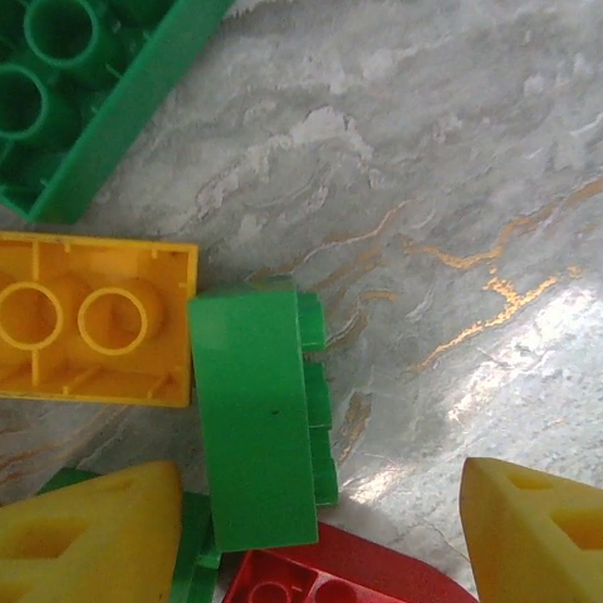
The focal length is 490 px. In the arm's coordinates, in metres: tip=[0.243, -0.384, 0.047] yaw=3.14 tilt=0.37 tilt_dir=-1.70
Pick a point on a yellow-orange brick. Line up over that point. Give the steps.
Yellow-orange brick: at (42, 314)
Where the gripper would land: (319, 487)
Gap right in the image: about -0.057 m
Gap up in the image: about 0.032 m
Image right, in the arm's axes = (cos(yaw), sin(yaw)) = (cos(3.14), sin(3.14)) = (-1.000, 0.002)
Image up, in the arm's axes = (-sin(yaw), cos(yaw)) = (-0.002, -1.000)
Move = gap right * image right + gap up * image up = -0.057 * (-1.000, 0.002) + 0.032 * (-0.002, -1.000) = (0.057, -0.032) m
Target = tip + move = (0.243, -0.384) + (0.057, -0.032) = (0.300, -0.416) m
Distance to move = sqrt(0.057^2 + (-0.032)^2) = 0.065 m
Lined up before the move (within 0.02 m)? 0.065 >= 0.02, so no
